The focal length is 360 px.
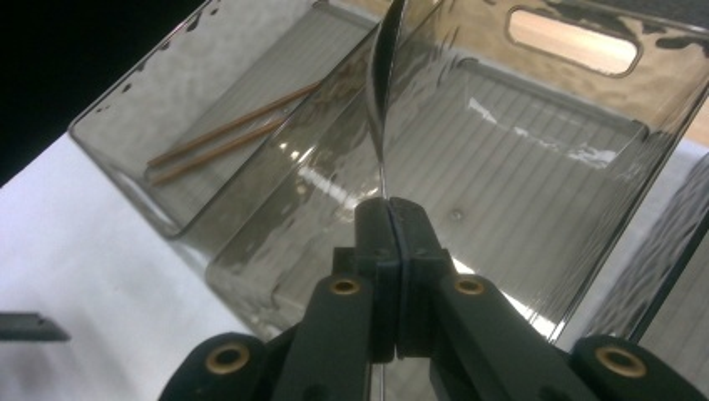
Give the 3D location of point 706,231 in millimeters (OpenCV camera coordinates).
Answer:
(148, 13, 152)

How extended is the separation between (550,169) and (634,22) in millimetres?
96

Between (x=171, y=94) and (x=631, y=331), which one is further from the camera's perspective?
(x=171, y=94)

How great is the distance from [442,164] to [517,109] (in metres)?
0.074

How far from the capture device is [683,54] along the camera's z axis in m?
0.200

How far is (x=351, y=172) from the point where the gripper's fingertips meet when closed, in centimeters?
16.1

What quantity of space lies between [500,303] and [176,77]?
33.1 centimetres

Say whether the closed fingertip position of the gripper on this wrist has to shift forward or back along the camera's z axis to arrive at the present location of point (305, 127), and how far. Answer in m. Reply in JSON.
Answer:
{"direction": "forward", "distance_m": 0.120}

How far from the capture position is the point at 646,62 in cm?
21.6

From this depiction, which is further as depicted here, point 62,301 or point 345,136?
point 62,301

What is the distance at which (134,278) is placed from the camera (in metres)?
0.294

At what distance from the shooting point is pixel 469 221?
251mm

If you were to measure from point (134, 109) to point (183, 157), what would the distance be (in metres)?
0.055

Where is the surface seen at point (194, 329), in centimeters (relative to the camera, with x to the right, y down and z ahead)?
(-11.6, 9.5, 26.4)

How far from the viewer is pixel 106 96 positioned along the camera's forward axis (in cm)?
27.8

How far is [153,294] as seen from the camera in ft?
0.931

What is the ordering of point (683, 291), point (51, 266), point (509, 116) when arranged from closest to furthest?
point (683, 291), point (509, 116), point (51, 266)

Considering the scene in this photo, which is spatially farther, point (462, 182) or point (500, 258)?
point (462, 182)

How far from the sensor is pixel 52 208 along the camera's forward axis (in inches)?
13.59

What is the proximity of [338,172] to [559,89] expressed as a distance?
180 millimetres

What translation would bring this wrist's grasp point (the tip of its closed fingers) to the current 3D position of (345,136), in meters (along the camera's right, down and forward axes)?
(-0.014, -0.049, 0.126)

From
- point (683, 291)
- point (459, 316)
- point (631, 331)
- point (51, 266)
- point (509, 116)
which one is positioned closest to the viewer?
point (459, 316)

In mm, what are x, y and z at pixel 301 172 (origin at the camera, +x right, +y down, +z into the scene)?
(-31, -17, 218)

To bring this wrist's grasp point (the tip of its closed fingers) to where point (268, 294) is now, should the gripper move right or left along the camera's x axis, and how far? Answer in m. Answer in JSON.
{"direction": "left", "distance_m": 0.070}

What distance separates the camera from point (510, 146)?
0.881 feet

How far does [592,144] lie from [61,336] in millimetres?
373

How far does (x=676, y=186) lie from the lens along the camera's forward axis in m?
0.234
